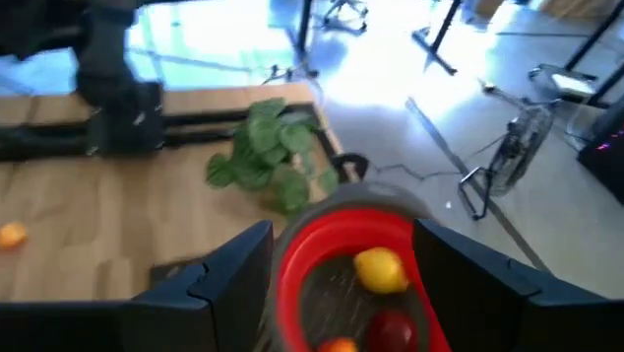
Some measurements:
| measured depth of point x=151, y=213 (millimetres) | 515 |
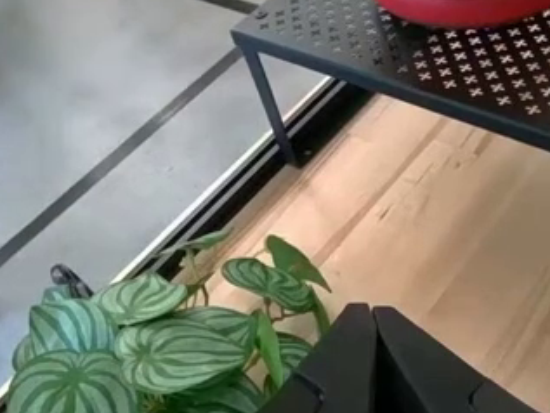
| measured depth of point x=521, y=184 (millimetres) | 413 |
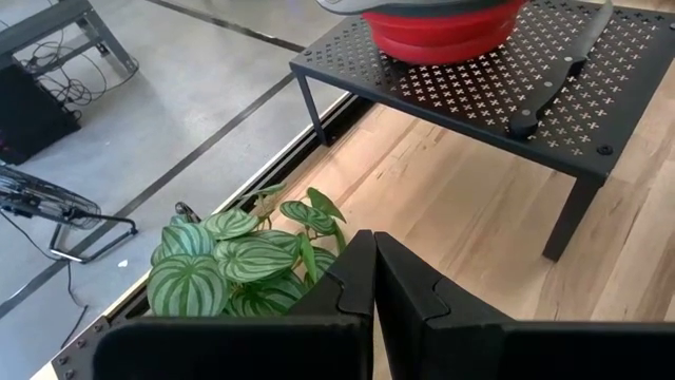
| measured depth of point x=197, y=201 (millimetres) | 1676 |
